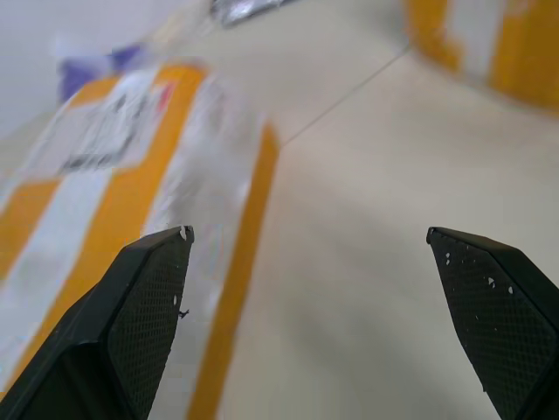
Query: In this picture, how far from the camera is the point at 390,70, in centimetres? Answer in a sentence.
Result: Measured from the camera, the point at 390,70 is 31.0 centimetres away.
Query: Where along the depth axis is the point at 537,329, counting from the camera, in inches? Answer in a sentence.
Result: The point at 537,329 has a depth from the camera of 2.3 inches.
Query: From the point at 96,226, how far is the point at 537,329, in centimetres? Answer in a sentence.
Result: The real-world distance between the point at 96,226 and the point at 537,329 is approximately 20.9 centimetres.
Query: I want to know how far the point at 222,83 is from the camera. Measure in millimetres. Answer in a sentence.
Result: Measured from the camera, the point at 222,83 is 251 millimetres away.
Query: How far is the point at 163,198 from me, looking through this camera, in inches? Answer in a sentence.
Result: The distance between the lens and the point at 163,198 is 7.8 inches.
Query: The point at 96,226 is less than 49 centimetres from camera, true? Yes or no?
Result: Yes
